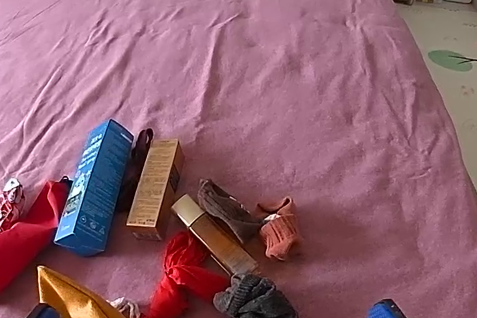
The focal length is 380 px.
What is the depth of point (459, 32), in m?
1.382
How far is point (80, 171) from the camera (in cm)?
46.9
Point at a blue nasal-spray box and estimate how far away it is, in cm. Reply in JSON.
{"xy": [83, 230], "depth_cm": 40.7}
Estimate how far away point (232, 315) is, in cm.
35.5
